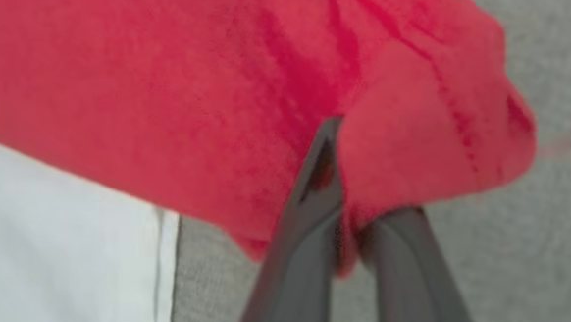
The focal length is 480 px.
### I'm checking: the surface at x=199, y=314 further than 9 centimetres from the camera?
yes

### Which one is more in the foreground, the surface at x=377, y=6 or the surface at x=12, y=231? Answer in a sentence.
Of the surface at x=377, y=6 and the surface at x=12, y=231, the shallower in depth is the surface at x=377, y=6.

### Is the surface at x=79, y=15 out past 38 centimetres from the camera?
no

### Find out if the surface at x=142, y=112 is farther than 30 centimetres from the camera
no

